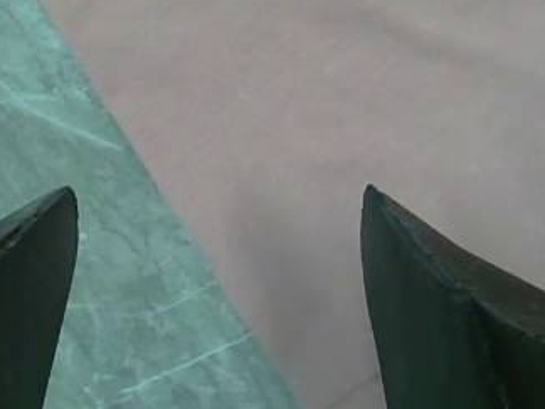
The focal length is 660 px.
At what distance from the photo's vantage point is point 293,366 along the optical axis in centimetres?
24.9

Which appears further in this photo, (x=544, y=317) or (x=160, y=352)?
(x=160, y=352)

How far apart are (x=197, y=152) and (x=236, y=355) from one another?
0.251 feet

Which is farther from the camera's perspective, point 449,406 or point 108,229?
point 108,229

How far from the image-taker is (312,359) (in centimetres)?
24.8

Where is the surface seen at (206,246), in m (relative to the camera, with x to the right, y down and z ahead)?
(-0.024, 0.015, 0.240)

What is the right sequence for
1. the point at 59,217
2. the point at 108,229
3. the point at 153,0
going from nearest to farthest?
the point at 59,217 → the point at 153,0 → the point at 108,229

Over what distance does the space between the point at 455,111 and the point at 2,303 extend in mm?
166

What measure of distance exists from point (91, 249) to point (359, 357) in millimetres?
104

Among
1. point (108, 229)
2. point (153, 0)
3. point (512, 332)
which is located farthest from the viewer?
point (108, 229)

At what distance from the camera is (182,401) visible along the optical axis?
10.04 inches

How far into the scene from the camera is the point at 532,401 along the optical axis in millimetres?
64

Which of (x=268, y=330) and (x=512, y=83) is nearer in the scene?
(x=512, y=83)

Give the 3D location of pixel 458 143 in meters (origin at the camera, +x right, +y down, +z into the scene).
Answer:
(0.063, -0.021, 0.228)

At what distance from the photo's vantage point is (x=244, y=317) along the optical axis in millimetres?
245

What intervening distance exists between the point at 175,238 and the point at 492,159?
0.114m

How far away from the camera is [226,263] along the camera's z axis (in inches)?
9.49

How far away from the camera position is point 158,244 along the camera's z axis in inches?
9.50

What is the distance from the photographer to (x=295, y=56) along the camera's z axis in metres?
0.223

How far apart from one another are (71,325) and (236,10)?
131mm

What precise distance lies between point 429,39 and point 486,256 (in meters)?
0.078

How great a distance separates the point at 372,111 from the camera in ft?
0.742

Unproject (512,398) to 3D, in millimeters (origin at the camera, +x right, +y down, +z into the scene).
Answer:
(24, 19, 69)
